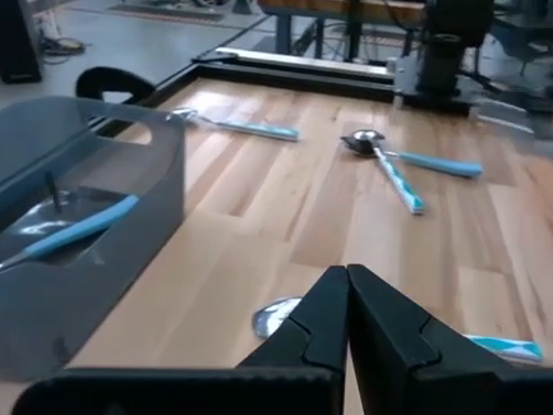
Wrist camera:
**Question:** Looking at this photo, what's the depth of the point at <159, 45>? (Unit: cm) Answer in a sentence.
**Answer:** From where the picture was taken, the point at <159, 45> is about 391 centimetres away.

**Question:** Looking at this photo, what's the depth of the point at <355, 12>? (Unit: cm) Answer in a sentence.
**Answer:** From where the picture was taken, the point at <355, 12> is about 151 centimetres away.

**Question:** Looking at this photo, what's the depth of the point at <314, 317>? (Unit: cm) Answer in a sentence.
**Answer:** From where the picture was taken, the point at <314, 317> is about 7 centimetres away.

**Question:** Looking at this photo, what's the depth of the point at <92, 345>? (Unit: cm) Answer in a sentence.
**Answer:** From where the picture was taken, the point at <92, 345> is about 25 centimetres away.

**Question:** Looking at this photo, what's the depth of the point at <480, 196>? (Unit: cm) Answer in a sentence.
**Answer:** From where the picture was taken, the point at <480, 196> is about 39 centimetres away.

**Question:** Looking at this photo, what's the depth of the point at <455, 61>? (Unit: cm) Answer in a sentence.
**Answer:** From where the picture was taken, the point at <455, 61> is about 55 centimetres away.

